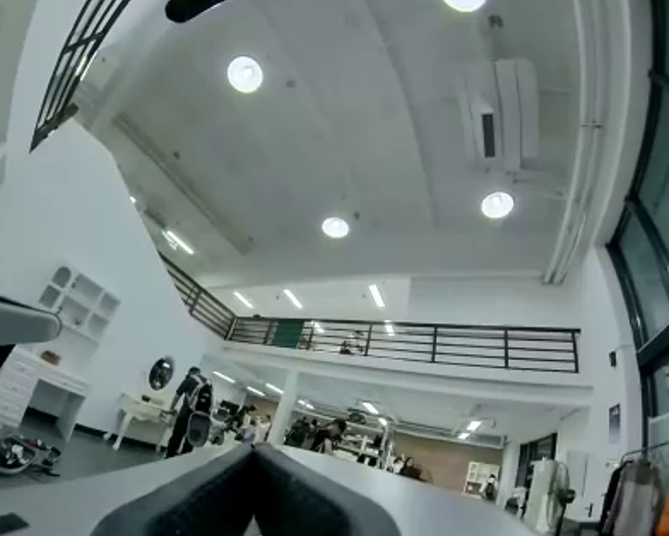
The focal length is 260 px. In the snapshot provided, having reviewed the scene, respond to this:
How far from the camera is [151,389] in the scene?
3.193 metres

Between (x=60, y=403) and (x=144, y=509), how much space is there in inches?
172.67

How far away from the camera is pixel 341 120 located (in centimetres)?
371.2

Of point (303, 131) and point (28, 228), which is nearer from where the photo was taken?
point (28, 228)

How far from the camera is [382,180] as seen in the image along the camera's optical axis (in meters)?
4.370

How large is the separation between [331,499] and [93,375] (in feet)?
14.163

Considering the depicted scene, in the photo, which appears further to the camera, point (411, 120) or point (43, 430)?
point (411, 120)

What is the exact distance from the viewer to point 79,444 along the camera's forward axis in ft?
5.529

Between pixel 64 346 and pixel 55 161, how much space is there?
274.1 cm

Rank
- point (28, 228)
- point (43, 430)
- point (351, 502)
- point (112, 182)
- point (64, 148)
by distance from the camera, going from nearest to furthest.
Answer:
point (351, 502) < point (43, 430) < point (28, 228) < point (64, 148) < point (112, 182)

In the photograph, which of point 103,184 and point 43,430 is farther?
point 103,184

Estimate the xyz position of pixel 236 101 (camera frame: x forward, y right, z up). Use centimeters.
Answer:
(357.6, -131.1, 260.6)

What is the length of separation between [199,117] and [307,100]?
1833 millimetres

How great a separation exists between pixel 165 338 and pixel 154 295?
797 millimetres

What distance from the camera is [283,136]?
3.981m

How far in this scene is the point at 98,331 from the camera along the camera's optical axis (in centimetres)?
267.2

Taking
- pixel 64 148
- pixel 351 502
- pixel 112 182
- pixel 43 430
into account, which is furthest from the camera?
pixel 112 182

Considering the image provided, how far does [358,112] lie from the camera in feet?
11.757

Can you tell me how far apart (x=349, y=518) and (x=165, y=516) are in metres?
0.053

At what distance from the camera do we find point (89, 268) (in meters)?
2.681

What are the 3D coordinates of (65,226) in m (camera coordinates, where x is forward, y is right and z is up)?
(2.395, -3.591, 0.796)

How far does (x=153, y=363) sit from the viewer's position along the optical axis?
3347 millimetres

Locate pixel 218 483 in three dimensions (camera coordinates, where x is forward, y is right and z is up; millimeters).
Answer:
(63, -36, -74)
